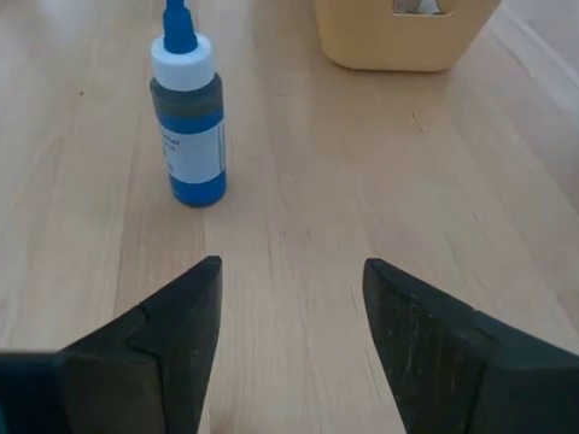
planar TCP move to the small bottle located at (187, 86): 4.2 centimeters left; 4.9 centimeters up.
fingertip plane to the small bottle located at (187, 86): 9.1 centimeters.
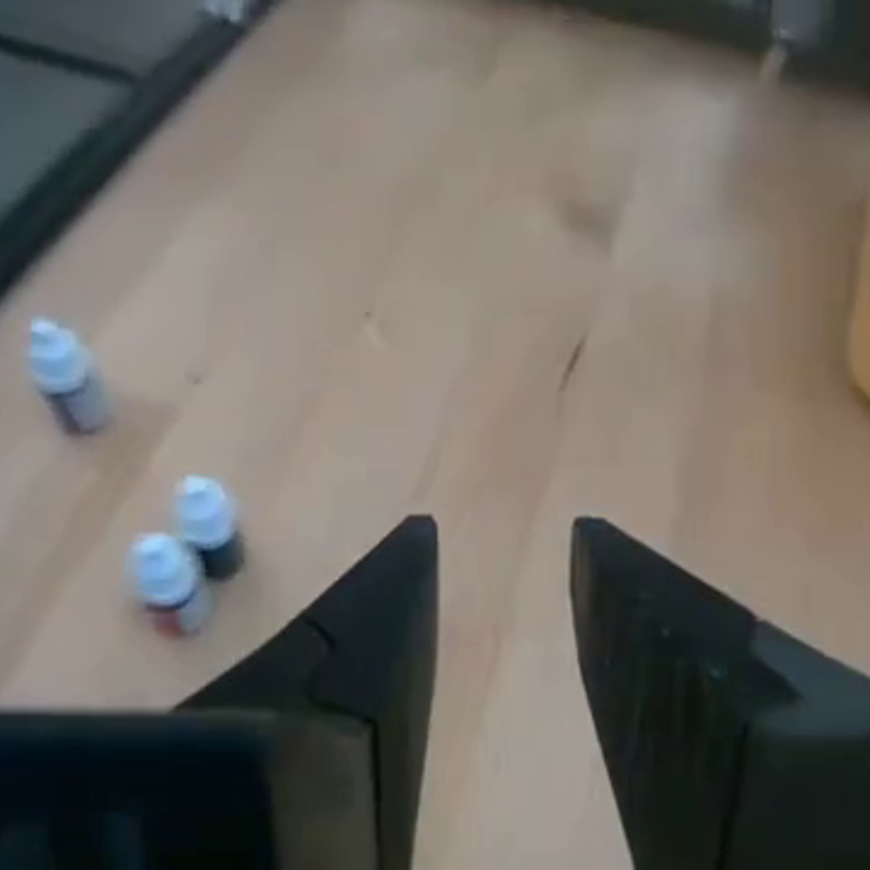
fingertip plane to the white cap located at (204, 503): 10.3 centimeters.
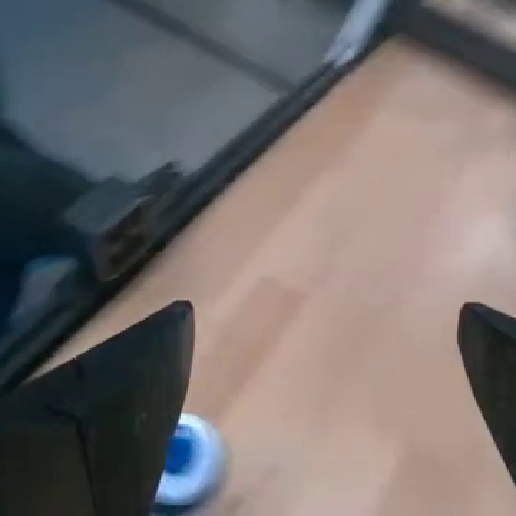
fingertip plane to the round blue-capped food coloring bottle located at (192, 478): 1.8 centimeters.
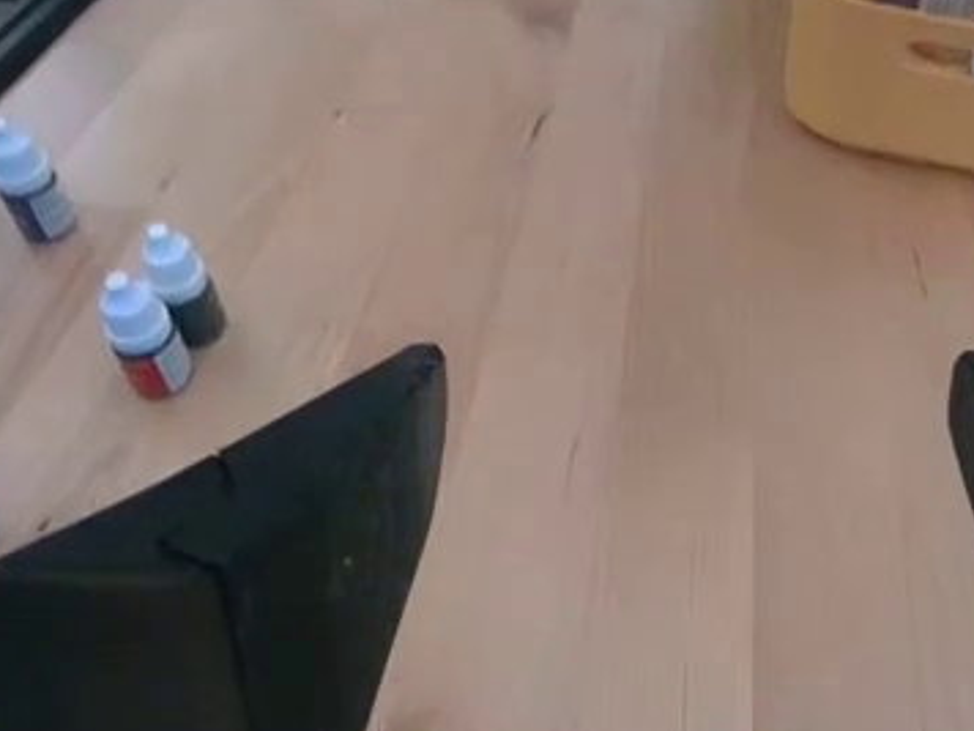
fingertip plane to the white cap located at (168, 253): 15.8 centimeters.
